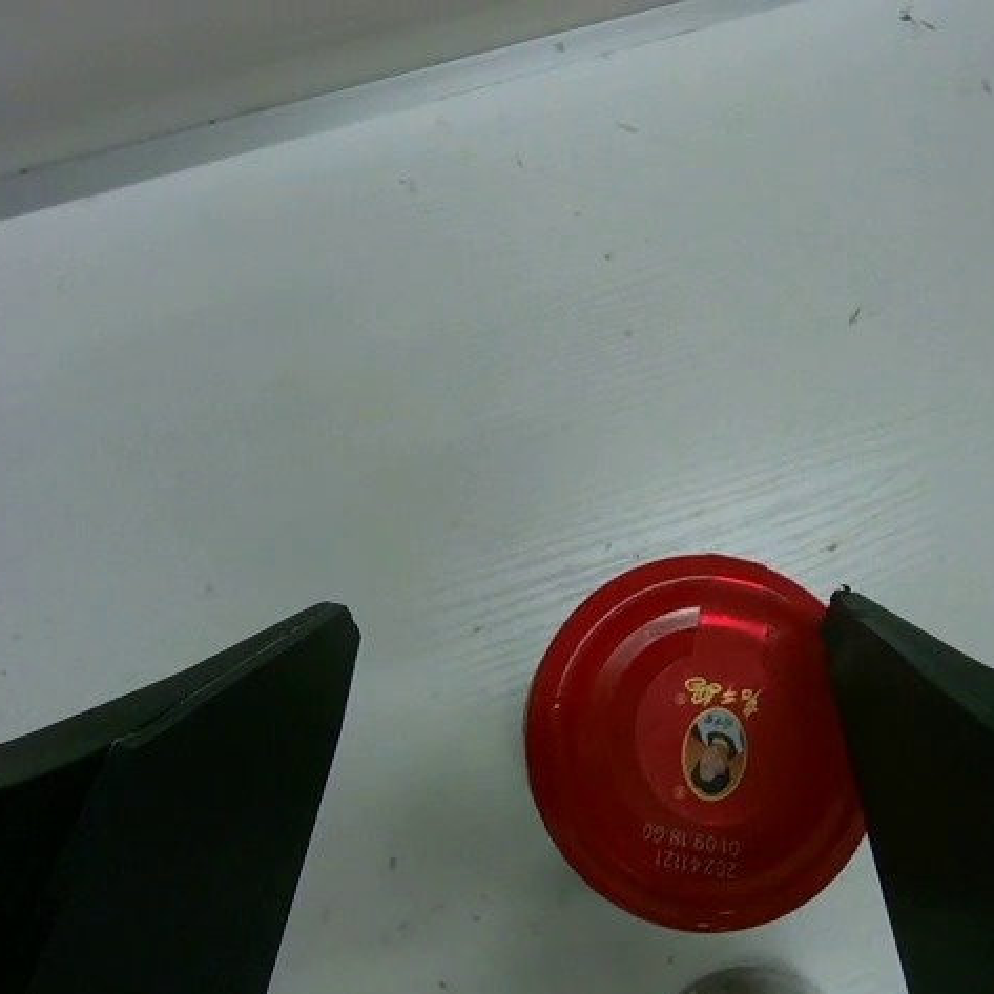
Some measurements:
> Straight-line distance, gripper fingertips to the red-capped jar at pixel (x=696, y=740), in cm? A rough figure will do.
approx. 3 cm
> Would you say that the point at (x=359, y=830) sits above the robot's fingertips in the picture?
no
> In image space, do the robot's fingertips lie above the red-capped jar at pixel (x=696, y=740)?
yes
